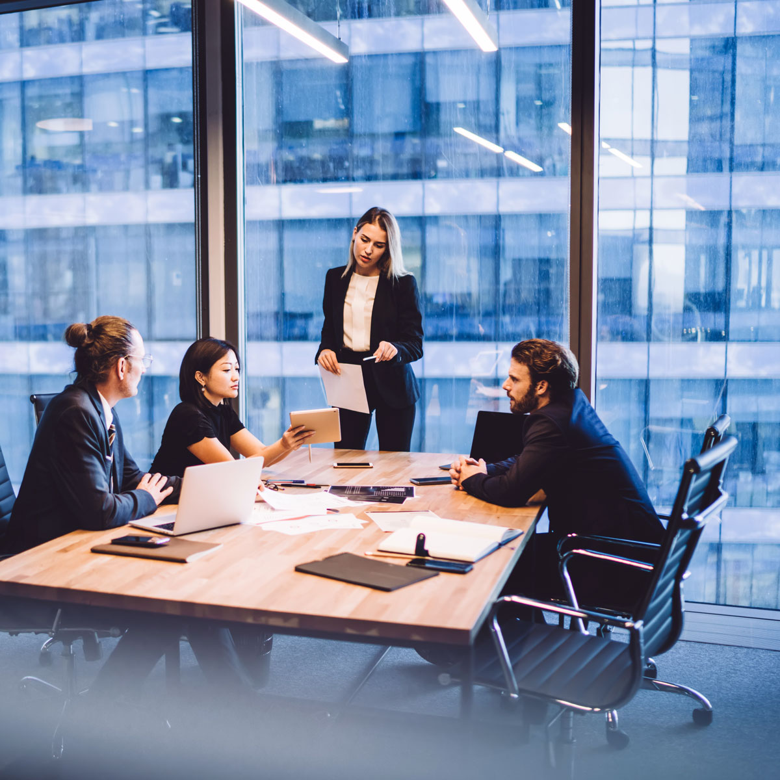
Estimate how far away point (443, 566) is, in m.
1.94
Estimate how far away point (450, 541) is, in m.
2.10
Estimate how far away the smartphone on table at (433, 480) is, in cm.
300.2
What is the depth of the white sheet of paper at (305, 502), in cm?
261.5
